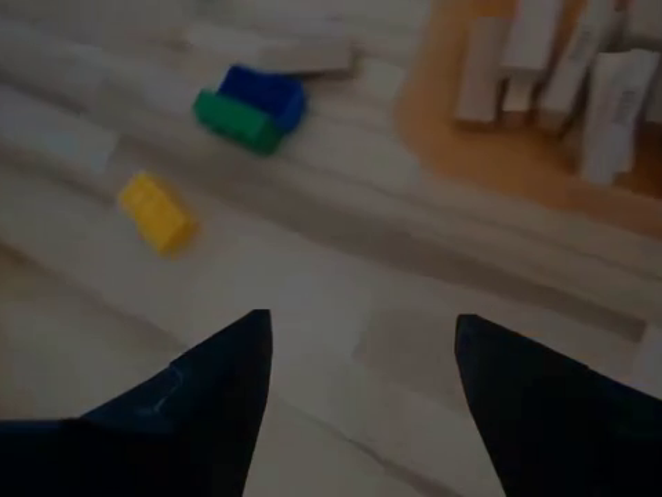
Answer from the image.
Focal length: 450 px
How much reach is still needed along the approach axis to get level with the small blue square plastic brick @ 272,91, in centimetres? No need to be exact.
Approx. 25 cm.
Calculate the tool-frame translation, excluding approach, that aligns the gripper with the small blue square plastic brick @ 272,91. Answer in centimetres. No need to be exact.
5 cm to the left and 5 cm up.
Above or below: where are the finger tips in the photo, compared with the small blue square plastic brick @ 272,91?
Below.
